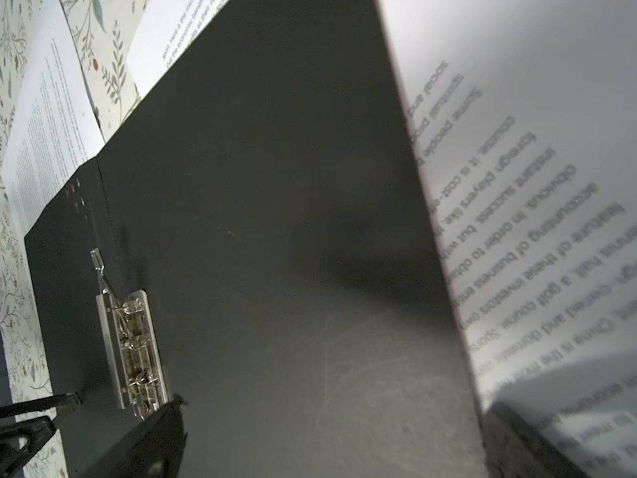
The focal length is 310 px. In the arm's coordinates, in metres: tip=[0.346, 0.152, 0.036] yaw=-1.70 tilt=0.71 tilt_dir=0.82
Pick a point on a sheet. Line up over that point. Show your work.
Sheet: at (597, 99)
Where the gripper would land: (370, 383)
Offset right in the image ≈ 0.061 m
Offset up in the image ≈ 0.085 m
Image right, in the arm's axes = (cos(yaw), sin(yaw)) = (cos(-1.70), sin(-1.70)) = (-0.129, -0.992)
Image up, in the arm's axes = (-sin(yaw), cos(yaw)) = (0.992, -0.129)
Move = offset right × image right + offset up × image up = 0.061 × (-0.129, -0.992) + 0.085 × (0.992, -0.129) = (0.076, -0.071) m
Target = tip + move = (0.346, 0.152) + (0.076, -0.071) = (0.422, 0.081) m
Length of the move = √(0.076² + (-0.071)²) = 0.104 m
Already lined up (within 0.02 m)? 0.104 ≥ 0.02, so no
